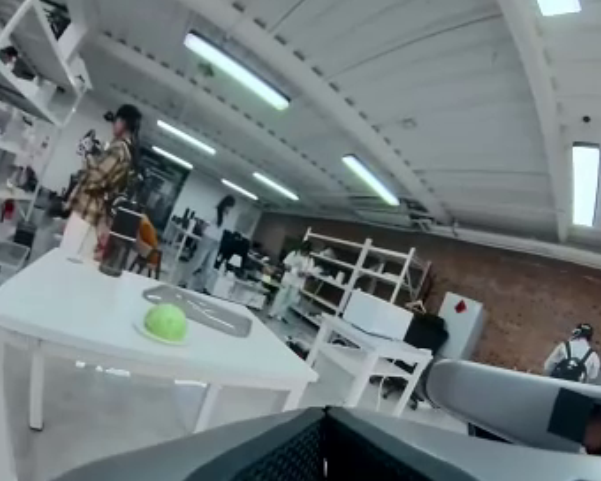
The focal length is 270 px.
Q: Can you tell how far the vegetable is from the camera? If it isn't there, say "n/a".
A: 0.55 meters
